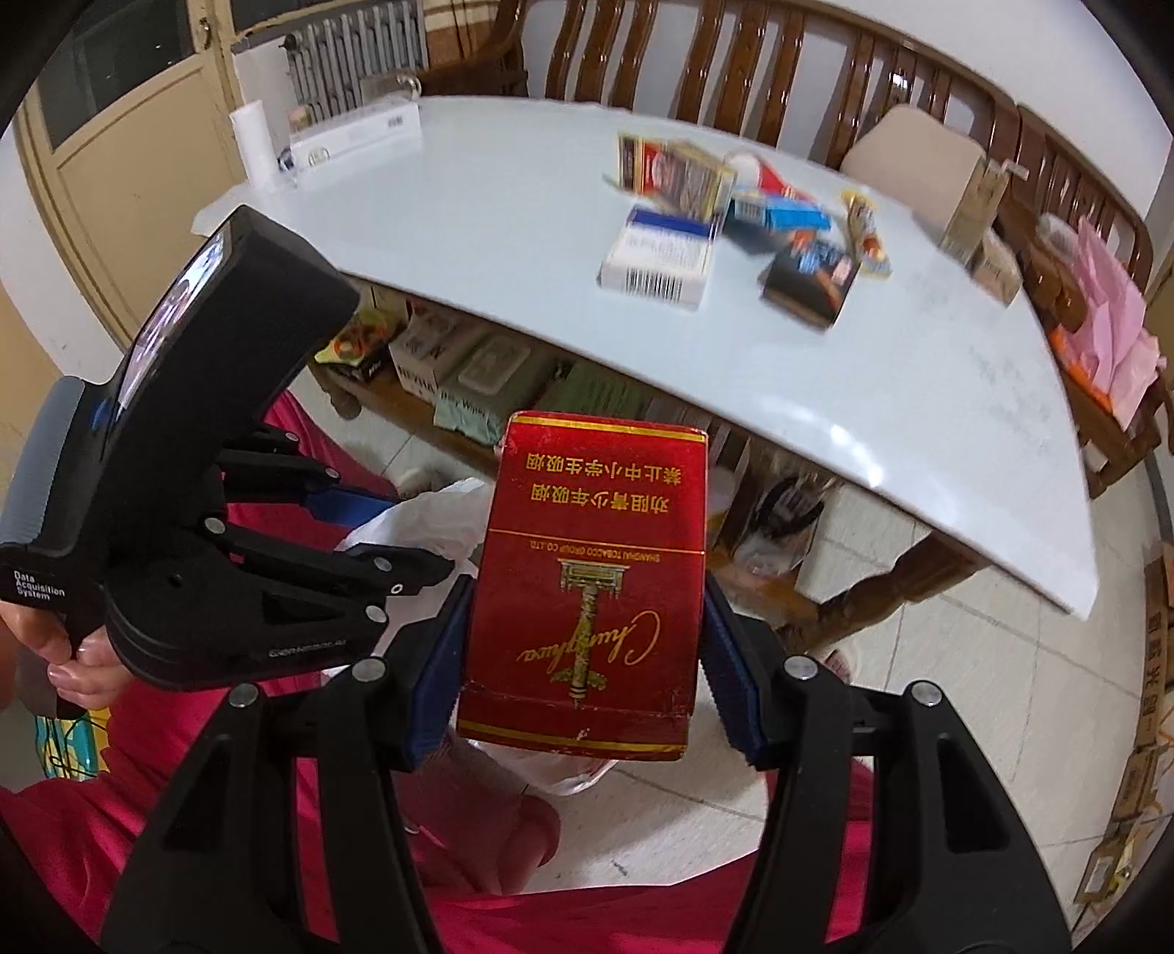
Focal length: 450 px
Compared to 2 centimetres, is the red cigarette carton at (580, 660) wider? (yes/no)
yes
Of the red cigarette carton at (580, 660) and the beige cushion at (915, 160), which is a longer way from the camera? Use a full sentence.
Given the red cigarette carton at (580, 660) and the beige cushion at (915, 160), the farther one from the lens is the beige cushion.
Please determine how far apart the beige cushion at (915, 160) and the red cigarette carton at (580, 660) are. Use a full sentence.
Measured point to point, the beige cushion at (915, 160) and the red cigarette carton at (580, 660) are 131.9 centimetres apart.
